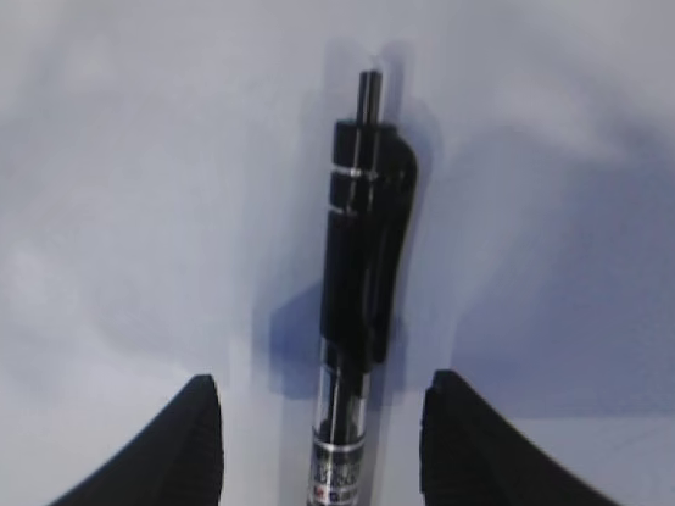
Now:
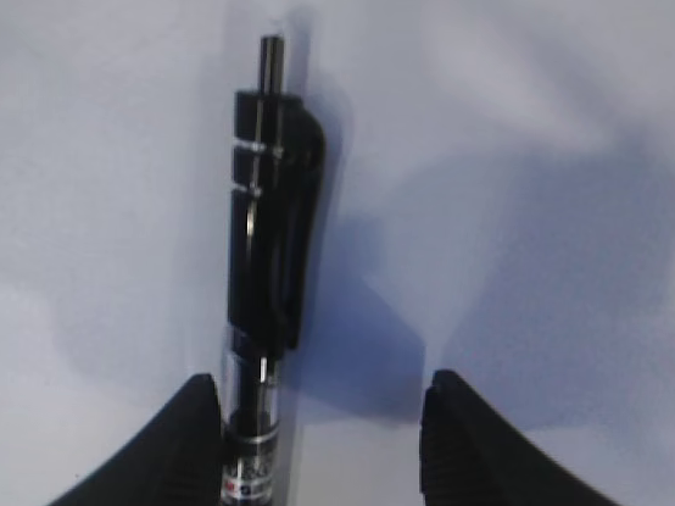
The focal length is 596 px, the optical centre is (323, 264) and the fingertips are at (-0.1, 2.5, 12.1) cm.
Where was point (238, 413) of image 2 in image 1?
[327, 423]
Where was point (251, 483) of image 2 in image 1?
[339, 490]
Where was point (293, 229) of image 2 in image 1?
[384, 248]
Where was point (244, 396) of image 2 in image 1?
[335, 407]
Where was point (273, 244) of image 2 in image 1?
[365, 266]
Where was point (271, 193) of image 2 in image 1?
[365, 214]
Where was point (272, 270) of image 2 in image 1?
[363, 287]
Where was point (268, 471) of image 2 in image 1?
[355, 479]
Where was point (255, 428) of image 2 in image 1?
[344, 437]
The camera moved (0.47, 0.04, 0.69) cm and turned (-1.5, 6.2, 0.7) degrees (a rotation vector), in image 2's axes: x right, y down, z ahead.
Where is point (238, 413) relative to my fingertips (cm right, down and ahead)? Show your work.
Same point in image 1: (327, 423)
Lens distortion: small
With the camera's turn undone = (327, 423) rotated by (1.5, -6.2, -0.7) degrees = (264, 407)
Disparity in x = 264 - 238 = 26 px
Pixels from centre = 264 - 323 = -59 px
Depth = (focal length * move right - pixels from centre * move ahead) / disparity = (596 * 0.47 - (-59) * 0.69) / 26 = (280.12 - (-40.71)) / 26 = 320.83 / 26 = 12.3 cm
Right of the camera = (x - centre x) * depth / focal length = (238 - 323) * 12.3 / 596 = -1.8 cm
Down from the camera = (y - centre y) * depth / focal length = (413 - 264) * 12.3 / 596 = 3.1 cm
From the fingertips = (right, down, depth) - fingertips = (-1.8, 3.1, 12.3) - (-0.1, 2.5, 12.1) = (-1.7, 0.6, 0.2) cm
Would the fingertips close on that exact spot? yes
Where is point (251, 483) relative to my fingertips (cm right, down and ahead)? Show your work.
Same point in image 1: (339, 490)
Lens distortion: small
With the camera's turn undone = (339, 490) rotated by (1.5, -6.2, -0.7) degrees = (277, 473)
Disparity in x = 277 - 251 = 26 px
Pixels from centre = 277 - 323 = -46 px
Depth = (focal length * move right - pixels from centre * move ahead) / disparity = (596 * 0.47 - (-46) * 0.69) / 26 = (280.12 - (-31.74)) / 26 = 311.86 / 26 = 12.0 cm
Right of the camera = (x - centre x) * depth / focal length = (251 - 323) * 12.0 / 596 = -1.4 cm
Down from the camera = (y - centre y) * depth / focal length = (483 - 264) * 12.0 / 596 = 4.4 cm
From the fingertips = (right, down, depth) - fingertips = (-1.4, 4.4, 12.0) - (-0.1, 2.5, 12.1) = (-1.3, 1.9, -0.1) cm
Would the fingertips close on that exact spot? maybe
